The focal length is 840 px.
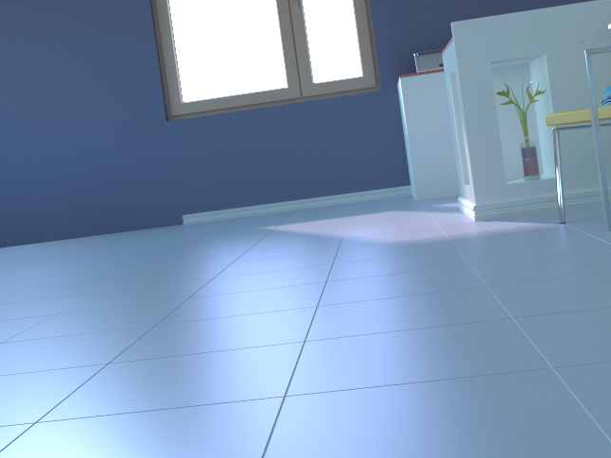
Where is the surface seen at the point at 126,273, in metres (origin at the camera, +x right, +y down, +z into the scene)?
(-0.68, 0.17, 3.19)

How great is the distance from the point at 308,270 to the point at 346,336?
0.99 m

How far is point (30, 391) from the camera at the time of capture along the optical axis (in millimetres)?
1505

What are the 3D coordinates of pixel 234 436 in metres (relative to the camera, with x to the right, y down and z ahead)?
(-0.09, 0.27, 1.11)

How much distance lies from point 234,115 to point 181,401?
175 inches

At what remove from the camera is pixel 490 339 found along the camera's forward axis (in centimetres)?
144

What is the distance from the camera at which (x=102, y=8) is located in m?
5.62

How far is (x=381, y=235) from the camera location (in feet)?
10.8

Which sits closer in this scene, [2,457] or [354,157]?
[2,457]

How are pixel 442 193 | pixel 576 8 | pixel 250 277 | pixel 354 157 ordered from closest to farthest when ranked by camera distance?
pixel 250 277
pixel 576 8
pixel 442 193
pixel 354 157

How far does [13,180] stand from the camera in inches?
228

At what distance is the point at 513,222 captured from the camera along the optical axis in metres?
3.14

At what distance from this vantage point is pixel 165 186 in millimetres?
5707

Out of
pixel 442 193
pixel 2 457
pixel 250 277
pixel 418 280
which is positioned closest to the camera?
pixel 2 457

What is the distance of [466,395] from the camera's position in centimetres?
115

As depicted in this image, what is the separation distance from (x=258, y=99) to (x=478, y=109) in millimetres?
2545

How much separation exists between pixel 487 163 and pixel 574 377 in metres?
2.26

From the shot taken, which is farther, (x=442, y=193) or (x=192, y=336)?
(x=442, y=193)

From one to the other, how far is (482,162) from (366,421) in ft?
7.86

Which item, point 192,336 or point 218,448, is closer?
point 218,448

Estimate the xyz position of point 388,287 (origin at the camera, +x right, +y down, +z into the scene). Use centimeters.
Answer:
(20, 14, 209)

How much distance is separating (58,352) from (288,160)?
3889mm

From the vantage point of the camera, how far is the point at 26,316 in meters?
2.41
